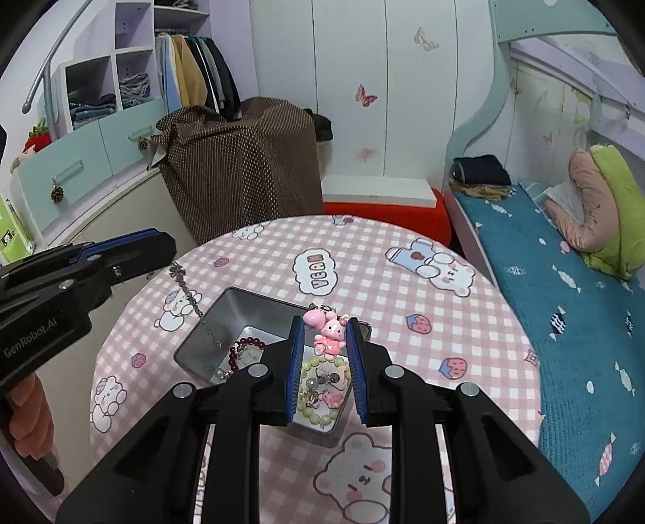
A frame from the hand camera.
### Tell me the distance between the camera and point (487, 179). Report lengths in metres.
Roughly 1.021 m.

### quick check: point (281, 296) or point (281, 450) closer to cam?
Point (281, 450).

### For my depth test, please say which of point (159, 381) and point (254, 153) is the farther object.
Point (254, 153).

### Distance between point (254, 153) and point (281, 450) please
Report lengths in metres.
Roughly 0.757 m.

